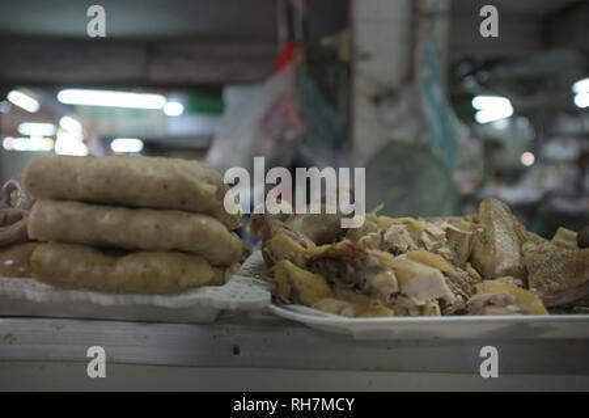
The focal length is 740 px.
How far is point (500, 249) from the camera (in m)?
0.593
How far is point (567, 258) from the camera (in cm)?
55.8
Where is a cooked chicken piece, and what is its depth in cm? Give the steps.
Location: (355, 269)
Opposite edges: (306, 250), (397, 285)
Span in pixels = √((397 - 306)² + (285 - 250)²) = 97 px
Physical span ≈ 6.8 cm
Depth = focal length · physical span / span in pixels = 740 · 6.8 / 97 = 51.9 cm
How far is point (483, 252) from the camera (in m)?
0.595
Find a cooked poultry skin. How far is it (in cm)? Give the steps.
Location: (496, 243)
Opposite edges: (491, 199), (500, 275)
Span in pixels = √((500 - 491)² + (275 - 199)²) = 77 px
Physical span ≈ 6.2 cm
Depth = focal length · physical span / span in pixels = 740 · 6.2 / 77 = 59.6 cm
